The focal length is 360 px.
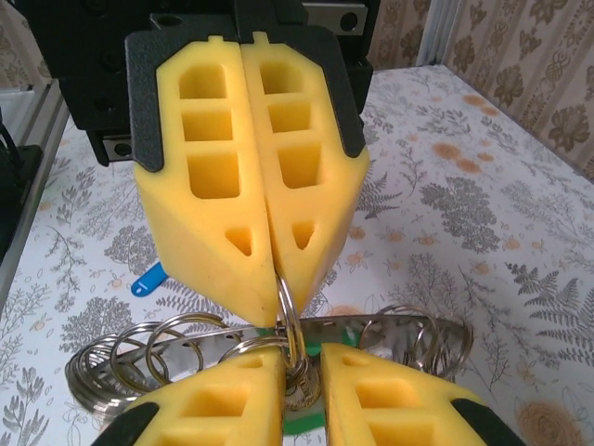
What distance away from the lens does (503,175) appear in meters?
0.49

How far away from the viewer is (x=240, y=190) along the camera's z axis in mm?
74

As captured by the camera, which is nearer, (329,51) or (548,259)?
(329,51)

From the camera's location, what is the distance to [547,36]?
55.1 centimetres

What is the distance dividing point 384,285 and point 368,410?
1.031 ft

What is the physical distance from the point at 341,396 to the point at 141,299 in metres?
0.33

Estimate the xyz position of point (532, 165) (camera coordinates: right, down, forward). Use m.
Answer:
(0.330, -0.081, 0.510)

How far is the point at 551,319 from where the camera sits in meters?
0.34

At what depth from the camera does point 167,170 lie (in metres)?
0.07

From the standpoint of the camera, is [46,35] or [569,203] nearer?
[46,35]

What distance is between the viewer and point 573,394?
11.56 inches

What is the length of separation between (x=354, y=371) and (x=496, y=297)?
0.34 metres

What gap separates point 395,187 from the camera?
470 millimetres

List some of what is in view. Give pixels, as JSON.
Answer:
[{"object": "keyring", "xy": [287, 311]}]

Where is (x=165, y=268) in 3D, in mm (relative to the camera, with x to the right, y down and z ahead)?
(-33, 11, 89)

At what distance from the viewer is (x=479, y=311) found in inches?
13.62

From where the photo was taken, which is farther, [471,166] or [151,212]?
[471,166]

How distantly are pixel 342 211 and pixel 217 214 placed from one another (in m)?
0.03
